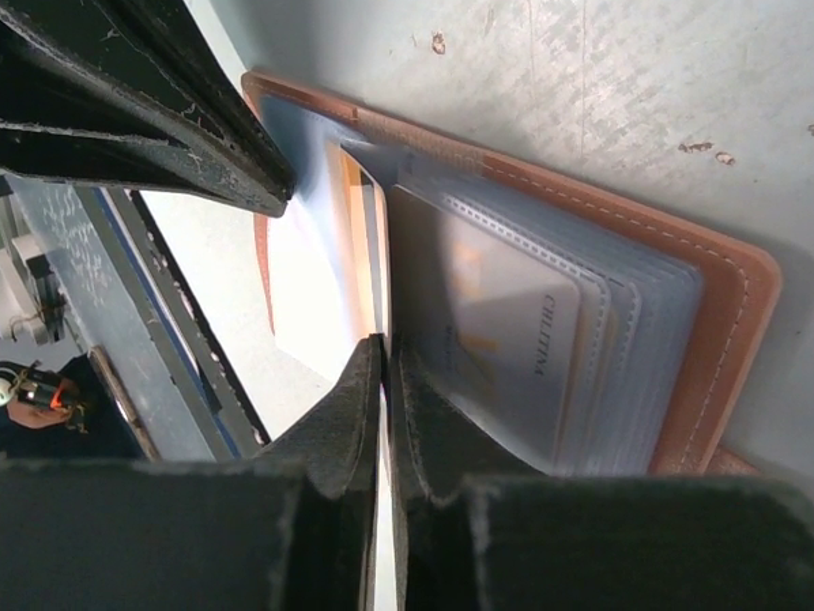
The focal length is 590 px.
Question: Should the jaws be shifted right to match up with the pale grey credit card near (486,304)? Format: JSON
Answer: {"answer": true}

